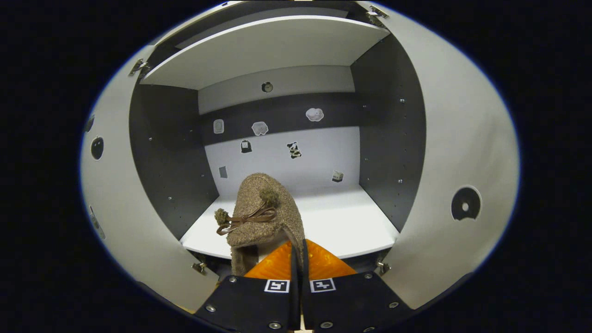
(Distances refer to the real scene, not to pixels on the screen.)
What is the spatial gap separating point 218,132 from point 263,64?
0.884 ft

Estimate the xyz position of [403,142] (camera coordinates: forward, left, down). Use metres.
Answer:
(0.202, -0.184, -0.054)

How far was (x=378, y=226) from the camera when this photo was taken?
261 mm

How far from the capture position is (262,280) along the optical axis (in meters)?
0.06

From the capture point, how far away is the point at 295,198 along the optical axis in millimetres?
433

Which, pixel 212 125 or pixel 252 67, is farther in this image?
pixel 212 125

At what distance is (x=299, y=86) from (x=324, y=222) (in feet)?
1.36

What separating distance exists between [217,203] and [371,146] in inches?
19.90

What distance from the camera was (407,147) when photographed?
193 mm

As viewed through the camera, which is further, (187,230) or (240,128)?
(240,128)

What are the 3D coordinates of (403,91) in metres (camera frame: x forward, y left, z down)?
(0.155, -0.170, -0.142)

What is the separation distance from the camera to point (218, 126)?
0.40 m

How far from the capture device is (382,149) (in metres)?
0.29

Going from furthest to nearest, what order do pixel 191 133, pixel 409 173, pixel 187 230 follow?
1. pixel 191 133
2. pixel 187 230
3. pixel 409 173

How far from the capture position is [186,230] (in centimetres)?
27.6

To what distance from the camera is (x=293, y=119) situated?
0.40 meters

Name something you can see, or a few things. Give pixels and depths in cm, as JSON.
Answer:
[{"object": "shoe cabinet", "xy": [392, 139], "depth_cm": 23.5}]

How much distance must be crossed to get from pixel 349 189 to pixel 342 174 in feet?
0.19
